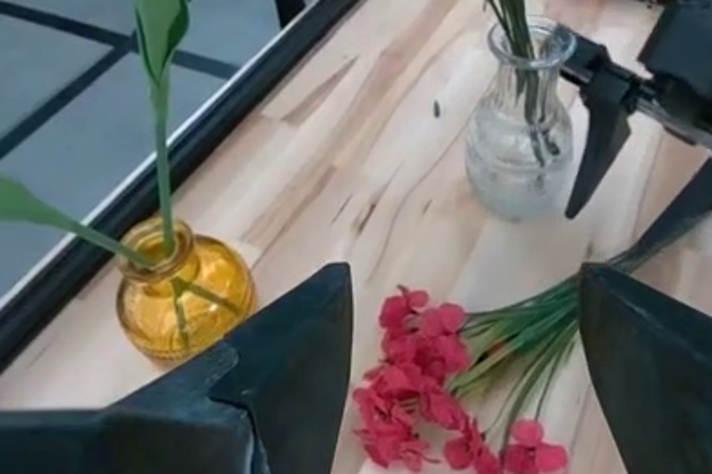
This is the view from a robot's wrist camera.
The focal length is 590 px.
Question: How far laterally do the gripper fingers have to travel to be aligned with the vase at (520, 140), in cm?
Answer: Centering the tool tip on the vase at (520, 140) calls for a sideways translation of 5.7 cm to the right.

Question: Would the vase at (520, 140) remain out ahead of the end effector after it moves 10 cm forward? (yes/no)
Answer: yes

